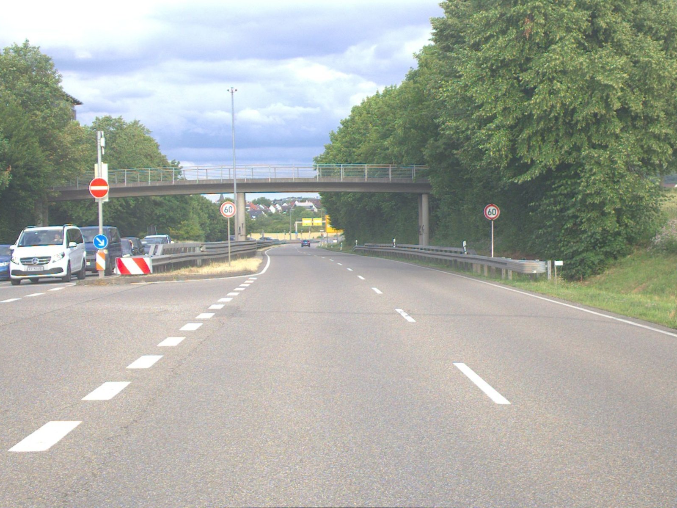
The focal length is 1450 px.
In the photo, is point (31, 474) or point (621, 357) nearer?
point (31, 474)

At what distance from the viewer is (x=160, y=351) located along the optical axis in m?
18.4

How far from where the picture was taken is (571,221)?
4889 centimetres

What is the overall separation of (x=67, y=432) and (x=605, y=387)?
5773 millimetres

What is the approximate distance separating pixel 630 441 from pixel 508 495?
2.48 metres

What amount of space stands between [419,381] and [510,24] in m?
34.4

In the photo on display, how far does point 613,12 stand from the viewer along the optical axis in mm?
47718

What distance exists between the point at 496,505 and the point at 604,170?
38.9m

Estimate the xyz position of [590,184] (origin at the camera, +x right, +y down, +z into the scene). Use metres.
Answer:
(8.18, -2.23, 47.17)

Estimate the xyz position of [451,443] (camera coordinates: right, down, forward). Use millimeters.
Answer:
(811, 1354, 10453)

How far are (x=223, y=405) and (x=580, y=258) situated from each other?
37307 millimetres

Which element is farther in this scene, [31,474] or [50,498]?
[31,474]

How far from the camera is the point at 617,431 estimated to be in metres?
11.3

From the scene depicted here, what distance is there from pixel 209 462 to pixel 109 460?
0.68 meters

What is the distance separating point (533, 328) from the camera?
22859 mm

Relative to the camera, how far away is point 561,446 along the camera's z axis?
408 inches

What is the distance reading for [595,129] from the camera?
154 feet

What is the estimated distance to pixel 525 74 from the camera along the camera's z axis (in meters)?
47.5

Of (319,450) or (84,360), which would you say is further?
(84,360)

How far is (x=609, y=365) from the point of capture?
54.9 feet

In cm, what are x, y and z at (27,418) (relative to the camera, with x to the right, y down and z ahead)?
(-253, 133, 1177)

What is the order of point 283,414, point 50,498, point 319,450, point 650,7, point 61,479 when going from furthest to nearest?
point 650,7, point 283,414, point 319,450, point 61,479, point 50,498

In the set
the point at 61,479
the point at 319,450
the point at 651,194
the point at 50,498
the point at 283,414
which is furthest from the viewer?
the point at 651,194
